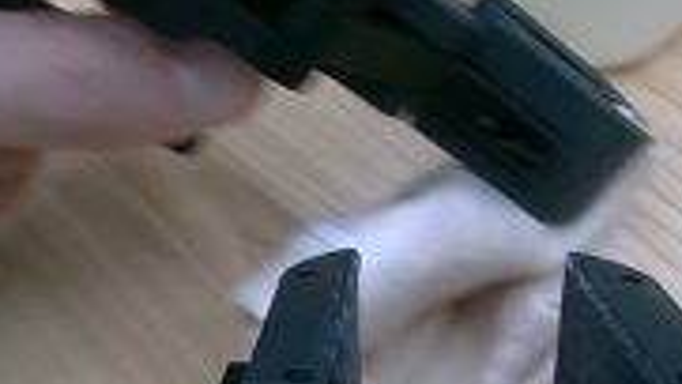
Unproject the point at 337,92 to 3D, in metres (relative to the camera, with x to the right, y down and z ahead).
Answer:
(0.000, -0.027, 0.235)

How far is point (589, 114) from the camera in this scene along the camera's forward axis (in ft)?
0.458

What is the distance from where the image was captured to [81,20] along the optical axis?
136 mm

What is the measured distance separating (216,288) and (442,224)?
6.7cm

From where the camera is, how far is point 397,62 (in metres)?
0.126

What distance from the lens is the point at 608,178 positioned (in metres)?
0.146

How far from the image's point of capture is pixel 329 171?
216 millimetres

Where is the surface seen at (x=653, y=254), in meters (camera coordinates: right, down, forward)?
(0.074, 0.015, 0.188)

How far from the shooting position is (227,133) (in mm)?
228

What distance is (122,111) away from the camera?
0.137m

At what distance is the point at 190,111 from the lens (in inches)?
5.50

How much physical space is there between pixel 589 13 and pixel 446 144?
91 millimetres

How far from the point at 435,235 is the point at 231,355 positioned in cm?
5.9

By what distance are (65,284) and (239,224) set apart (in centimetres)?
4.3

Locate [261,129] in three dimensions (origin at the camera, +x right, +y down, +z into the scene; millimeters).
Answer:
(-21, -16, 228)

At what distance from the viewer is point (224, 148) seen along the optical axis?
0.737 feet
